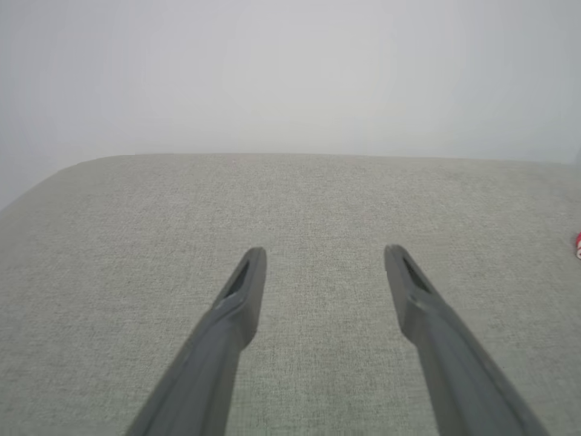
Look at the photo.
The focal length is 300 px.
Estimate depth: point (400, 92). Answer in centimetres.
55.9 cm.

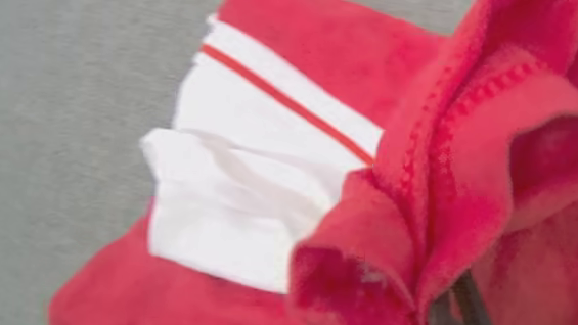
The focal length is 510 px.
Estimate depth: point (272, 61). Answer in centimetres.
19.1 cm.

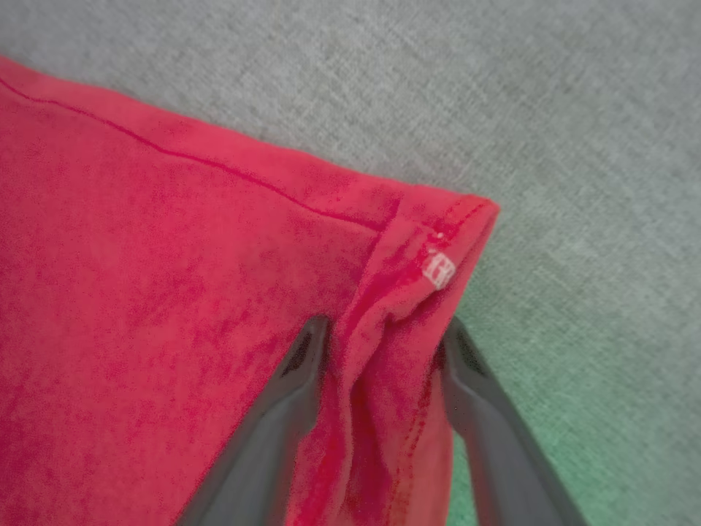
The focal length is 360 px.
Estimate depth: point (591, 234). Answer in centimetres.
8.8 cm.

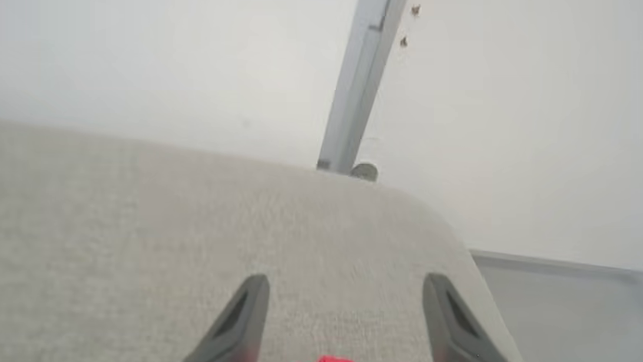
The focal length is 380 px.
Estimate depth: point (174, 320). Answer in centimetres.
20.4 cm.

